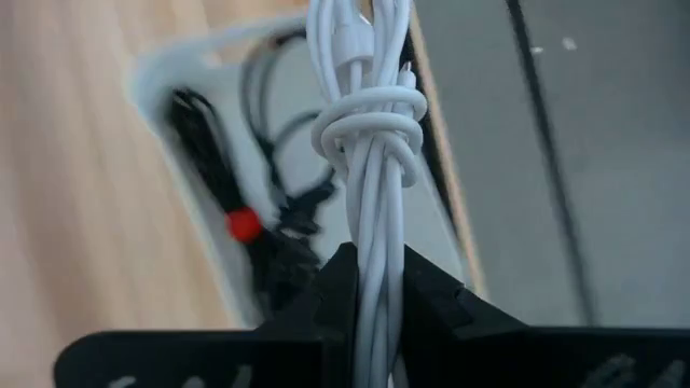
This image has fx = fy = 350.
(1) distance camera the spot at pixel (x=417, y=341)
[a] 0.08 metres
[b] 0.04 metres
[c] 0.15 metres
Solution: [a]
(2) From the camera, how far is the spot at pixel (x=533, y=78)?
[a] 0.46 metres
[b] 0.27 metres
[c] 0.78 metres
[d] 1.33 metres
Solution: [d]
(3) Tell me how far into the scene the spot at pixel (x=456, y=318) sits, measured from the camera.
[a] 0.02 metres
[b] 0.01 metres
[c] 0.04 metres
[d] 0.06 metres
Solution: [d]
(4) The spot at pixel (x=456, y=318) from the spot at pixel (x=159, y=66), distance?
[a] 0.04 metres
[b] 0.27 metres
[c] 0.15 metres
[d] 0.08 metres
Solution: [b]
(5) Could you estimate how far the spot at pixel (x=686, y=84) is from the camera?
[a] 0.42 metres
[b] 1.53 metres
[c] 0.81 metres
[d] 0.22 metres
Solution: [b]
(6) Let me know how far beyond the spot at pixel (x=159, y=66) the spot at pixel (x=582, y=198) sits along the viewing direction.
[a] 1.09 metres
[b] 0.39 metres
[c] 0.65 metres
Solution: [a]
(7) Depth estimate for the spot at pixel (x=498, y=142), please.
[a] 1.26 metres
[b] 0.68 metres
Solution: [a]
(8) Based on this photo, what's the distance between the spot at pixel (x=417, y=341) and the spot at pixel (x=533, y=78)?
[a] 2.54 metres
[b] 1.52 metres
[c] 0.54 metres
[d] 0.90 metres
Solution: [b]
